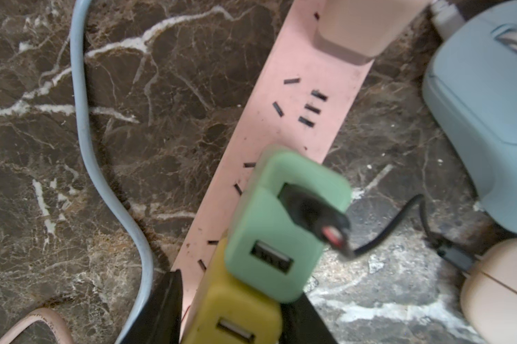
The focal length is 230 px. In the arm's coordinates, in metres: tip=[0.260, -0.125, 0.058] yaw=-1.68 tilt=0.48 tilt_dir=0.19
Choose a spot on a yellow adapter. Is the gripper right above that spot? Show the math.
Yellow adapter: pixel (231, 326)
Spot straight below the gripper: (226, 284)
Offset right in the picture ~ 0.005 m
Offset up in the picture ~ 0.003 m
Picture right, in the arm's axes = (cos(yaw), sin(yaw)) = (cos(-1.68), sin(-1.68)) = (-0.109, -0.994)
Picture up, in the arm's axes = (-sin(yaw), cos(yaw)) = (0.994, -0.109)
Move = offset right * picture right + offset up * picture up = 0.005 * (-0.109, -0.994) + 0.003 * (0.994, -0.109) = (0.002, -0.005) m
Target = tip + move = (0.260, -0.125) + (0.002, -0.005) = (0.262, -0.130) m
Distance to move = sqrt(0.002**2 + (-0.005)**2) = 0.005 m
Lined up (within 0.02 m)? 0.005 < 0.02, so yes
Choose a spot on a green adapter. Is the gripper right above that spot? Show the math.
Green adapter: pixel (278, 218)
Spot straight below the gripper: (226, 284)
Offset right in the picture ~ 0.018 m
Offset up in the picture ~ 0.033 m
Picture right, in the arm's axes = (cos(yaw), sin(yaw)) = (cos(-1.68), sin(-1.68)) = (-0.109, -0.994)
Picture up, in the arm's axes = (-sin(yaw), cos(yaw)) = (0.994, -0.109)
Move = offset right * picture right + offset up * picture up = 0.018 * (-0.109, -0.994) + 0.033 * (0.994, -0.109) = (0.031, -0.021) m
Target = tip + move = (0.260, -0.125) + (0.031, -0.021) = (0.291, -0.146) m
Distance to move = sqrt(0.031**2 + (-0.021)**2) = 0.037 m
Lined up (within 0.02 m)? 0.037 >= 0.02, so no
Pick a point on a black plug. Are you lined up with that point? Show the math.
Black plug: pixel (310, 212)
Spot straight below the gripper: (226, 284)
Offset right in the picture ~ 0.026 m
Offset up in the picture ~ 0.037 m
Picture right, in the arm's axes = (cos(yaw), sin(yaw)) = (cos(-1.68), sin(-1.68)) = (-0.109, -0.994)
Picture up, in the arm's axes = (-sin(yaw), cos(yaw)) = (0.994, -0.109)
Move = offset right * picture right + offset up * picture up = 0.026 * (-0.109, -0.994) + 0.037 * (0.994, -0.109) = (0.034, -0.030) m
Target = tip + move = (0.260, -0.125) + (0.034, -0.030) = (0.294, -0.155) m
Distance to move = sqrt(0.034**2 + (-0.030)**2) = 0.045 m
Lined up (within 0.02 m)? 0.045 >= 0.02, so no
